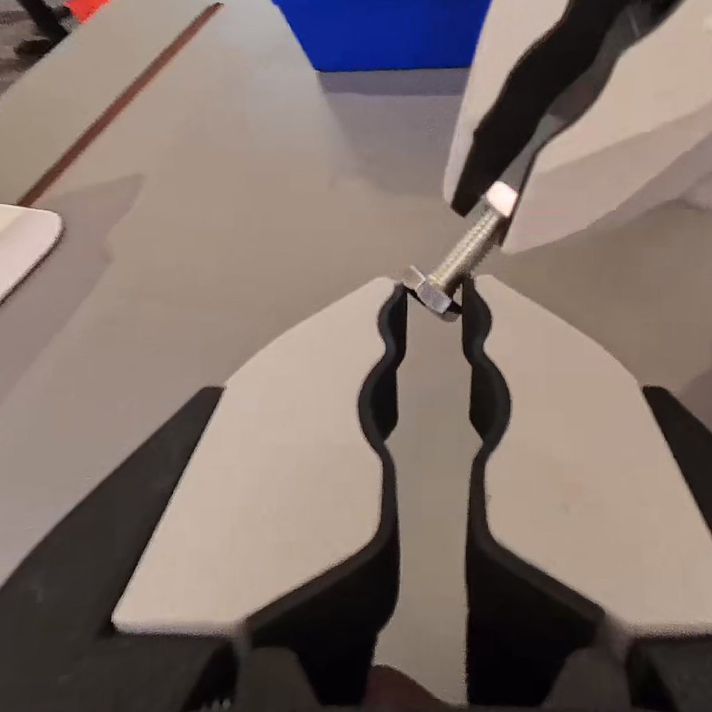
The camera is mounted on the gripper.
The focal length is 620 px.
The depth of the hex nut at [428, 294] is 0.132 m.
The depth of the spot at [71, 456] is 0.300 m.
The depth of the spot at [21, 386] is 0.342 m.
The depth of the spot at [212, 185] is 0.394 m.
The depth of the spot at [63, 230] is 0.422 m.
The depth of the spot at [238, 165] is 0.396 m.
